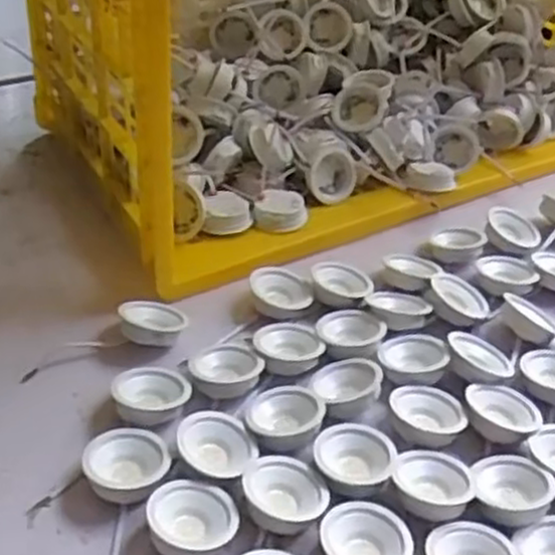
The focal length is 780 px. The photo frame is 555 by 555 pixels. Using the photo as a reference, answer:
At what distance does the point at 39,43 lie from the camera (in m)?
1.056

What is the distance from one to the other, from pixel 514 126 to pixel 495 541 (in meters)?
0.686

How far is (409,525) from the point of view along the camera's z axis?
68.2 centimetres

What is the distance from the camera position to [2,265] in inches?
36.30

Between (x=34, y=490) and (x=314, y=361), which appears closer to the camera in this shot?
(x=34, y=490)

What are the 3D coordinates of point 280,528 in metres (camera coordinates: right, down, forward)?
(0.002, 0.200, 0.657)

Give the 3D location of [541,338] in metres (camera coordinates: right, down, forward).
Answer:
(0.291, 0.065, 0.870)

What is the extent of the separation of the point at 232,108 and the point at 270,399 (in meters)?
0.426

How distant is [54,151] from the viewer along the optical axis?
1140mm

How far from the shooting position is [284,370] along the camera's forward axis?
79.8 cm

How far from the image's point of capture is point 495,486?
723 millimetres

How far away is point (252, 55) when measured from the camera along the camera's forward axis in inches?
42.72

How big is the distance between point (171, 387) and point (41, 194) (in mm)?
407

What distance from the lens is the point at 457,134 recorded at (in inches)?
43.62

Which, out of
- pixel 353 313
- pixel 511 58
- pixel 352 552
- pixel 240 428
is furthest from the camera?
pixel 511 58

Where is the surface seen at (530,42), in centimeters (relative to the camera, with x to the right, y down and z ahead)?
(40.9, -38.0, 122.6)

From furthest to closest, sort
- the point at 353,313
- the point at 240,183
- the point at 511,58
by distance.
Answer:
1. the point at 511,58
2. the point at 240,183
3. the point at 353,313

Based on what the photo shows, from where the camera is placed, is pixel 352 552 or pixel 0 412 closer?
pixel 352 552

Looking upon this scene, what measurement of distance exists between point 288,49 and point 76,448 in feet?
2.192

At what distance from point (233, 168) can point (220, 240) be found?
129 millimetres

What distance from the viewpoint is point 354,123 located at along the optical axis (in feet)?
3.462

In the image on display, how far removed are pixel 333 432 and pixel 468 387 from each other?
5.93 inches

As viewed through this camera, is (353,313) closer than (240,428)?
No
